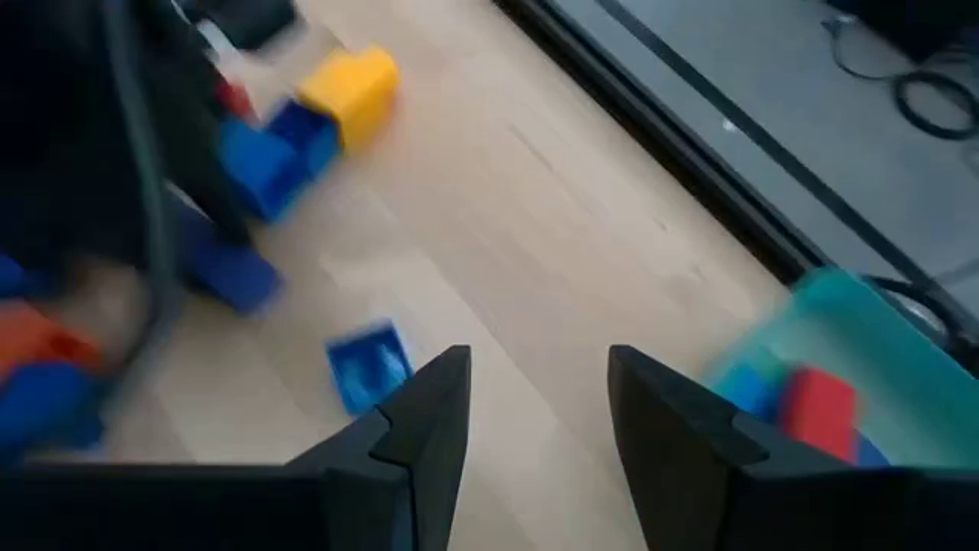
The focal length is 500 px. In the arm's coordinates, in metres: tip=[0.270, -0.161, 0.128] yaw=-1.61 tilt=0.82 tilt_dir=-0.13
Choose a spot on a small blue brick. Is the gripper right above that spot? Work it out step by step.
Small blue brick: pixel (369, 365)
Spot straight below the gripper: (487, 447)
Gap right in the picture ≈ -0.055 m
Gap up in the picture ≈ 0.031 m
Picture right, in the arm's axes = (cos(yaw), sin(yaw)) = (cos(-1.61), sin(-1.61)) = (-0.039, -0.999)
Picture up, in the arm's axes = (-sin(yaw), cos(yaw)) = (0.999, -0.039)
Move = gap right × picture right + gap up × picture up = -0.055 × (-0.039, -0.999) + 0.031 × (0.999, -0.039) = (0.033, 0.054) m
Target = tip + move = (0.270, -0.161) + (0.033, 0.054) = (0.303, -0.107) m
Length of the move = √(0.033² + 0.054²) = 0.063 m
Lined up (within 0.02 m)? 0.063 ≥ 0.02, so no
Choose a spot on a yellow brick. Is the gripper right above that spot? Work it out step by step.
Yellow brick: pixel (354, 89)
Spot straight below the gripper: (487, 447)
Gap right in the picture ≈ -0.077 m
Gap up in the picture ≈ 0.177 m
Picture right, in the arm's axes = (cos(yaw), sin(yaw)) = (cos(-1.61), sin(-1.61)) = (-0.039, -0.999)
Picture up, in the arm's axes = (-sin(yaw), cos(yaw)) = (0.999, -0.039)
Move = gap right × picture right + gap up × picture up = -0.077 × (-0.039, -0.999) + 0.177 × (0.999, -0.039) = (0.180, 0.070) m
Target = tip + move = (0.270, -0.161) + (0.180, 0.070) = (0.450, -0.091) m
Length of the move = √(0.180² + 0.070²) = 0.193 m
Lined up (within 0.02 m)? 0.193 ≥ 0.02, so no
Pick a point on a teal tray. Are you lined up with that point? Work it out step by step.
Teal tray: pixel (845, 312)
Spot straight below the gripper: (487, 447)
Gap right in the picture ≈ 0.164 m
Gap up in the picture ≈ 0.055 m
Picture right, in the arm's axes = (cos(yaw), sin(yaw)) = (cos(-1.61), sin(-1.61)) = (-0.039, -0.999)
Picture up, in the arm's axes = (-sin(yaw), cos(yaw)) = (0.999, -0.039)
Move = gap right × picture right + gap up × picture up = 0.164 × (-0.039, -0.999) + 0.055 × (0.999, -0.039) = (0.049, -0.166) m
Target = tip + move = (0.270, -0.161) + (0.049, -0.166) = (0.319, -0.327) m
Length of the move = √(0.049² + (-0.166)²) = 0.173 m
Lined up (within 0.02 m)? 0.173 ≥ 0.02, so no
